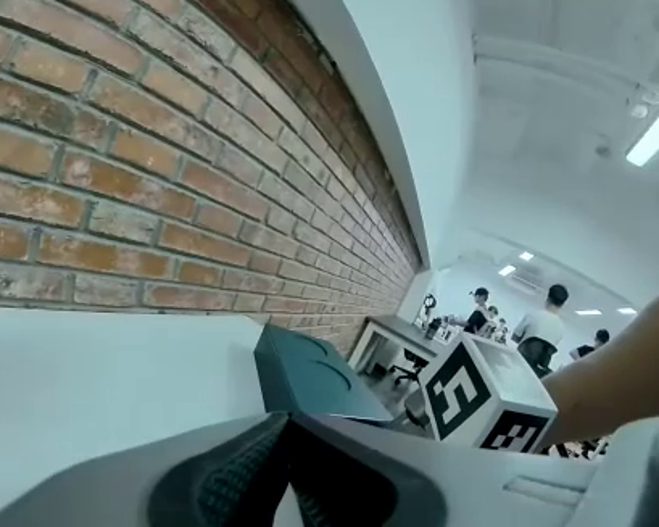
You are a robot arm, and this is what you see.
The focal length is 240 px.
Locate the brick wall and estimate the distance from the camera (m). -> [86, 179], 0.238 m
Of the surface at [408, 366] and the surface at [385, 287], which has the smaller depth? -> the surface at [385, 287]
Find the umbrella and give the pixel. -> No umbrella in view, so I can't say.
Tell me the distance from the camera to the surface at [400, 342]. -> 1.613 m
